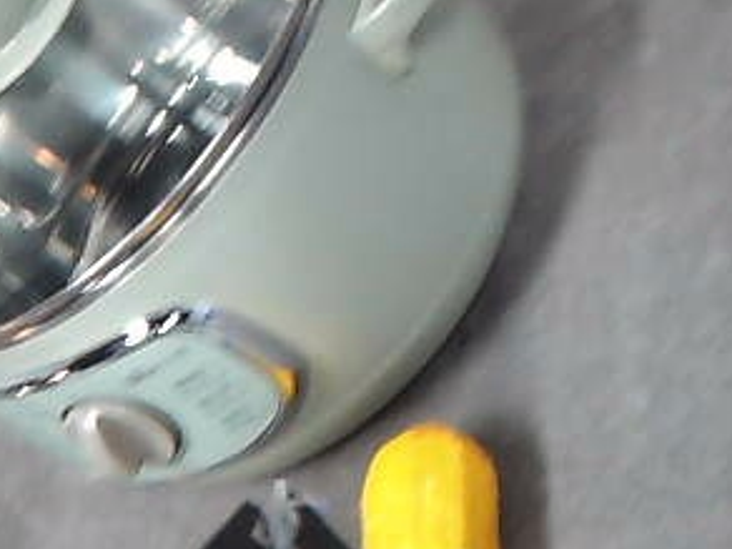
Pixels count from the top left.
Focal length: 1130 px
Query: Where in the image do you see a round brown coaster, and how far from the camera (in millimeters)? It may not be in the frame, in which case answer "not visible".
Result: not visible
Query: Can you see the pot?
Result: yep
